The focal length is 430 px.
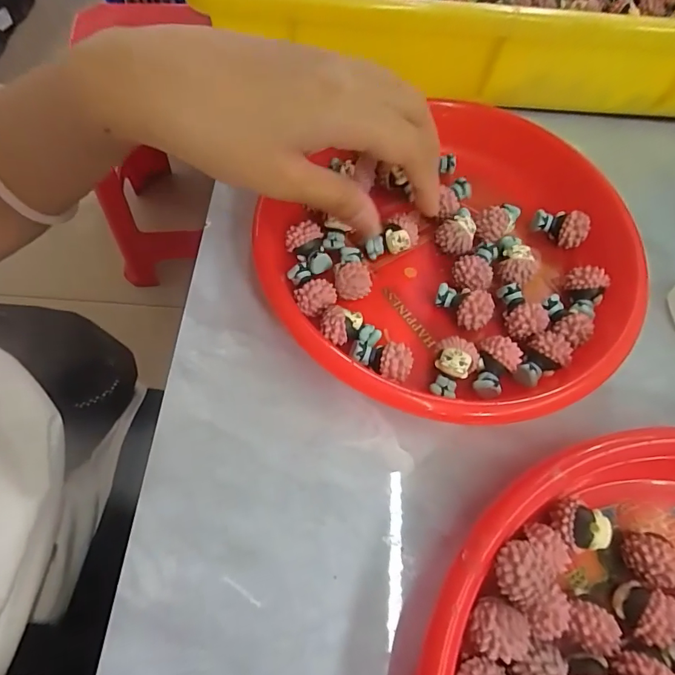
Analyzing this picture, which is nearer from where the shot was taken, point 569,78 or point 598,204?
point 598,204

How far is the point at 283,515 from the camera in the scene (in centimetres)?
18.8

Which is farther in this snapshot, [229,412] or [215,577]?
[229,412]

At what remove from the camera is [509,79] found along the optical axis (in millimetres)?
273

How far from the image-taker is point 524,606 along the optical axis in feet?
0.528

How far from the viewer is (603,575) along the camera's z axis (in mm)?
181

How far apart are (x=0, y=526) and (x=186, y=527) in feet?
0.406

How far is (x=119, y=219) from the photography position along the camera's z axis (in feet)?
3.462

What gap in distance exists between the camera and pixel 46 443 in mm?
274

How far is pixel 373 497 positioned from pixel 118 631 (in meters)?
0.111

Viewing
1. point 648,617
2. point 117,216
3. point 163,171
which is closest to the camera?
point 648,617

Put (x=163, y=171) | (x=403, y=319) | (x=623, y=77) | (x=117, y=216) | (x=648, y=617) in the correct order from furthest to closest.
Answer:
(x=163, y=171), (x=117, y=216), (x=623, y=77), (x=403, y=319), (x=648, y=617)

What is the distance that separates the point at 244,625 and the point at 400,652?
0.061m

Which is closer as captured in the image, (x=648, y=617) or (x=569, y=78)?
(x=648, y=617)

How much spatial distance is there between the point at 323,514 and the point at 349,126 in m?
0.161

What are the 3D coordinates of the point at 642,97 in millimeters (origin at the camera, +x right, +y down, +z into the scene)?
(201, -158, 285)

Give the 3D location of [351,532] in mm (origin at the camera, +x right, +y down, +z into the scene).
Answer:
(6, 83, 185)

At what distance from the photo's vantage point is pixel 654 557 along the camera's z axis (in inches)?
6.69

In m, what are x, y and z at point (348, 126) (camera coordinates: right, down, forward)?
(0.004, -0.082, 0.170)

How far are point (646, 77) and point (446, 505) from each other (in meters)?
0.285

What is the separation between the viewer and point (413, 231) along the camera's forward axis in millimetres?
232

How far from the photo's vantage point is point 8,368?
297mm

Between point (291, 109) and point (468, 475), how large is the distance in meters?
0.170
